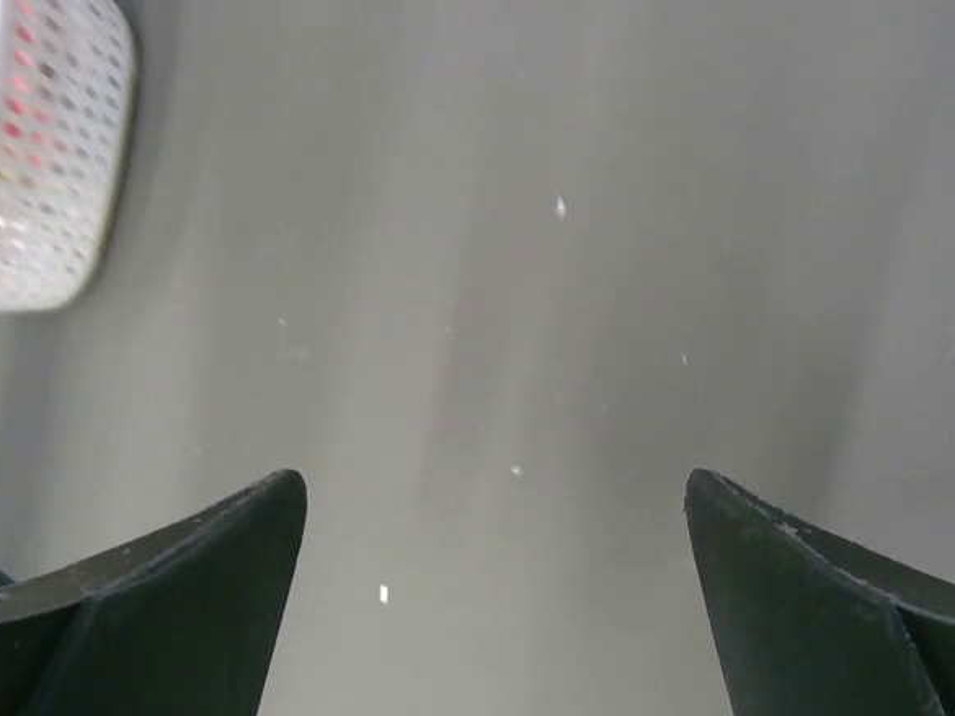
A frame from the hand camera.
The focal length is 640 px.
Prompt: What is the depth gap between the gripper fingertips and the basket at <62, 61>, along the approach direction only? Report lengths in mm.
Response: 263

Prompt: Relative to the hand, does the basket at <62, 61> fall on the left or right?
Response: left

